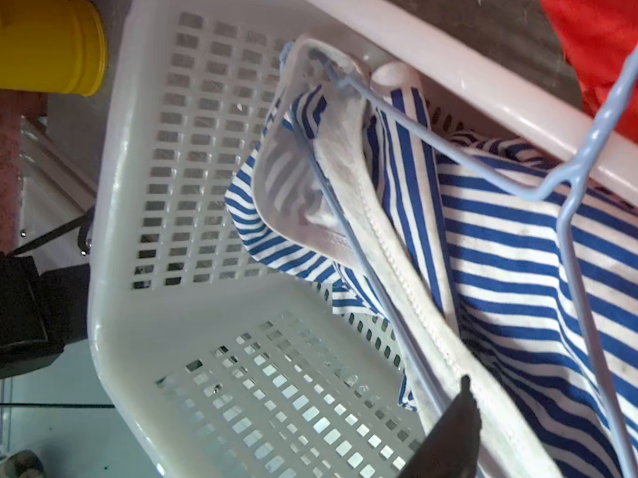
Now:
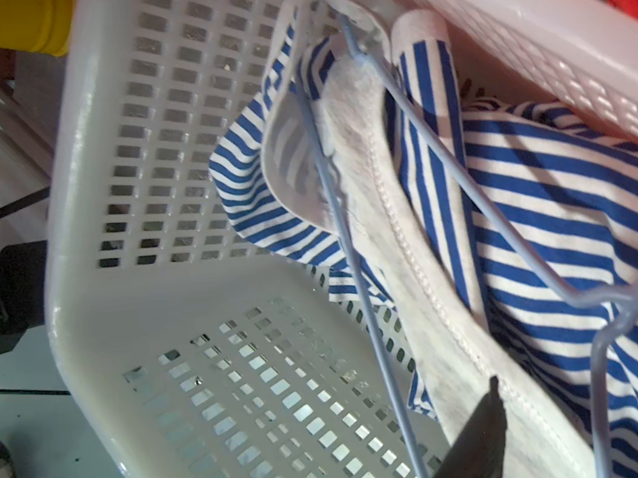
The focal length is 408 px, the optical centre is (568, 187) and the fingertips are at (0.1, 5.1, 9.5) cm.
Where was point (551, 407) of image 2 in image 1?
[507, 402]
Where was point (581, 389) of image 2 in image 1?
[544, 380]
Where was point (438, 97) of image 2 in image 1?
[414, 135]
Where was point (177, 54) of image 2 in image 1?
[198, 105]
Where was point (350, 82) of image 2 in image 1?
[339, 122]
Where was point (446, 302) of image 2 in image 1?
[424, 307]
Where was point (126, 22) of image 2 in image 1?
[156, 82]
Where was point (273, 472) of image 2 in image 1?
[284, 466]
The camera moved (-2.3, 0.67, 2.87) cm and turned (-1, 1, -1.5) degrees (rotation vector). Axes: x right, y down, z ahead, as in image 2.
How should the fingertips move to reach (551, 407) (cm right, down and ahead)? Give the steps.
Same point in image 1: (507, 402)
Lens distortion: small
Without the rotation = (507, 402) rotated by (1, -1, 1.5) degrees = (495, 392)
Shift in x = 495 - 551 = -56 px
Pixels from centre = 495 - 568 = -73 px
Depth = (focal length * move right - pixels from centre * move ahead) / shift = (408 * (-2.3) - (-73) * 2.87) / (-56) = (-938.4 - (-209.51)) / (-56) = -728.89 / (-56) = 13.0 cm
Right of the camera: about -0.6 cm
Down from the camera: about 6.5 cm
Offset = (right, down, depth) - fingertips = (-0.6, 6.5, 13.0) - (0.1, 5.1, 9.5) = (-0.7, 1.4, 3.5) cm
Between the fingers? no
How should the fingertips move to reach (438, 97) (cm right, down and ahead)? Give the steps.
Same point in image 1: (414, 135)
Lens distortion: small
Without the rotation = (414, 135) rotated by (1, -1, 1.5) degrees = (407, 123)
Shift in x = 407 - 438 = -31 px
Pixels from centre = 407 - 568 = -161 px
Depth = (focal length * move right - pixels from centre * move ahead) / shift = (408 * (-2.3) - (-161) * 2.87) / (-31) = (-938.4 - (-462.07)) / (-31) = -476.33 / (-31) = 15.4 cm
Right of the camera: about -4.9 cm
Down from the camera: about -3.2 cm
Offset = (right, down, depth) - fingertips = (-4.9, -3.2, 15.4) - (0.1, 5.1, 9.5) = (-5.0, -8.3, 5.9) cm
Between the fingers? no
